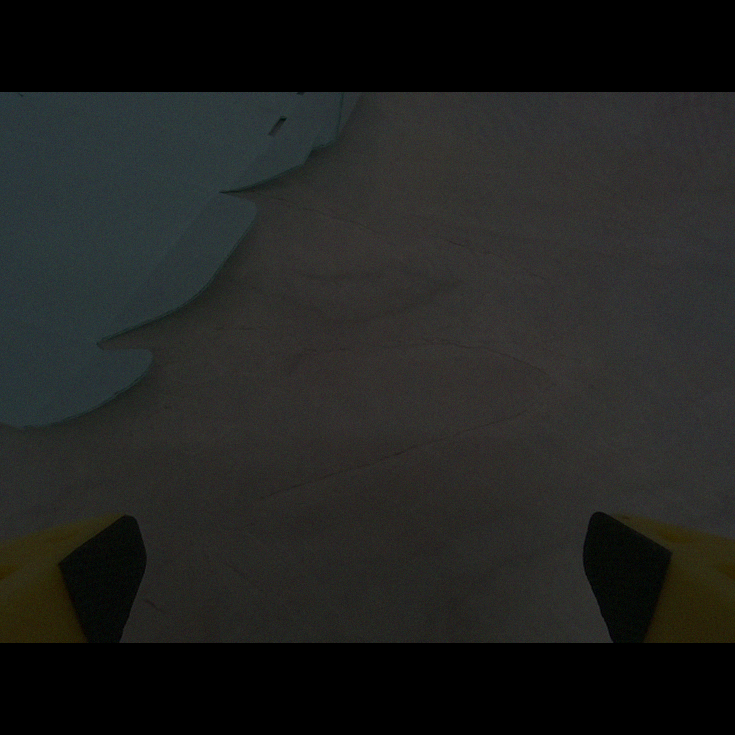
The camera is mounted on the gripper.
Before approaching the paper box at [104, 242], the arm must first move 0.12 meters left and 0.04 meters up.
